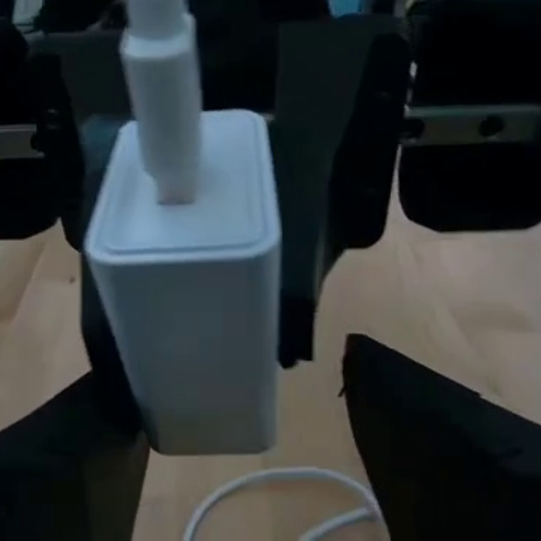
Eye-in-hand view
how much sideways and how much vertical for the gripper to target the small white charger block
left: 0.5 in; up: 1.5 in

